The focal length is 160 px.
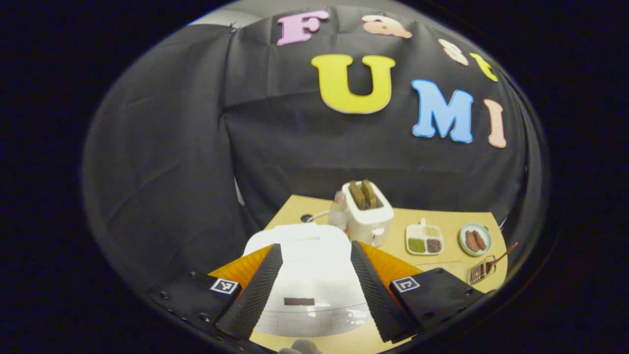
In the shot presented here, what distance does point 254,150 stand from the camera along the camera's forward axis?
59.2 centimetres

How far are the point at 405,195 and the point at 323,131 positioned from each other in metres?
0.425

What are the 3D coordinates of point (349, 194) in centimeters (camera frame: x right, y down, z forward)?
(11.2, 6.0, 50.4)

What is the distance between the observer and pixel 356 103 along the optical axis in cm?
41.9

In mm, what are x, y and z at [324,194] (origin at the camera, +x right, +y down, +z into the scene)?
(37, 75, 639)

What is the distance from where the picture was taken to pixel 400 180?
1.707 feet

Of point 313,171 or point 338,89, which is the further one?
point 313,171

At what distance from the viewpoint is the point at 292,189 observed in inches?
25.98

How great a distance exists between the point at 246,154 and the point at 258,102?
249 mm

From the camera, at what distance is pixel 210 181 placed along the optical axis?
62.5 centimetres

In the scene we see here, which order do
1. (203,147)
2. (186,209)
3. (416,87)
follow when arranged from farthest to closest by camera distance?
1. (203,147)
2. (186,209)
3. (416,87)

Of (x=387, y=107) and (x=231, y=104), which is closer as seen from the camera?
(x=387, y=107)

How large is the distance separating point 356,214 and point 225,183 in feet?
2.128

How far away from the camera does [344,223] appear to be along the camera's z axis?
1.510ft

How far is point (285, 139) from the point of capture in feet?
1.768

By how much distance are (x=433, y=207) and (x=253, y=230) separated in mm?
1022

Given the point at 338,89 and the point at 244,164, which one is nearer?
the point at 338,89

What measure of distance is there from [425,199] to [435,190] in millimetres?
61

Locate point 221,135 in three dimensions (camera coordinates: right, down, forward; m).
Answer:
(-0.416, -0.220, 0.588)

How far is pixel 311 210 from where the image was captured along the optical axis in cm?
63.4

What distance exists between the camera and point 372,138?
467 millimetres

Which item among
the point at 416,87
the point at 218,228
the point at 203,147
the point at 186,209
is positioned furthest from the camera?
the point at 218,228

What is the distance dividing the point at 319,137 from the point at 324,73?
0.824ft
